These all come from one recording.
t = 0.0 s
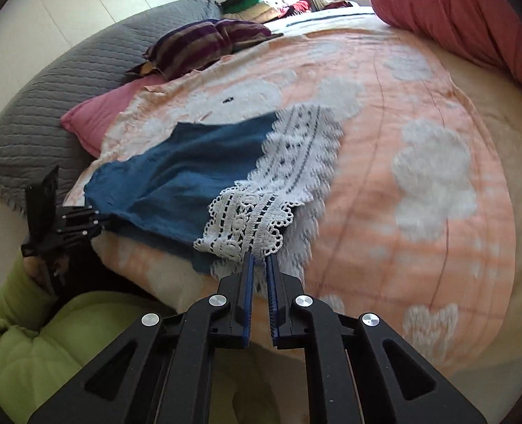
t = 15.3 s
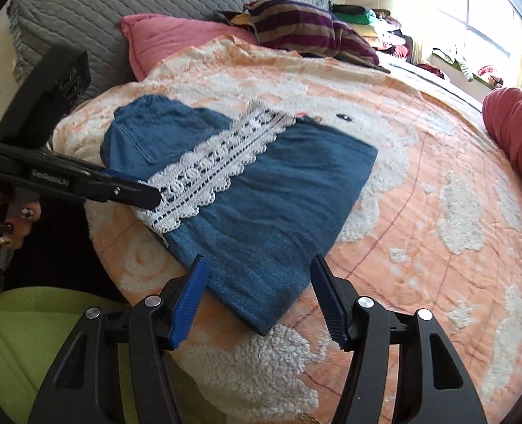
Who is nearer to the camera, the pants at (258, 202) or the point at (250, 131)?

The pants at (258, 202).

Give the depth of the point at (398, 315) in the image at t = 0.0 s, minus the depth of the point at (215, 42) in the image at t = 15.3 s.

-17.0 inches.

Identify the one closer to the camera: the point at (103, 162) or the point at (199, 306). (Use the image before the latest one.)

The point at (199, 306).

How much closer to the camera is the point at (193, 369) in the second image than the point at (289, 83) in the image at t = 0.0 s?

10.2 inches.

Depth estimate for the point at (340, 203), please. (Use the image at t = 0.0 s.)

6.5 inches.

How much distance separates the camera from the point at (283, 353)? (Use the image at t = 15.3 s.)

4.5 inches.

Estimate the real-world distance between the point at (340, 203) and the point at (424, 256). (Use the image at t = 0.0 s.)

3.1 inches.

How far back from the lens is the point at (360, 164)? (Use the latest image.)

8.0 inches.

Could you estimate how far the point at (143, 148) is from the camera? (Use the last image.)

9.1 inches.

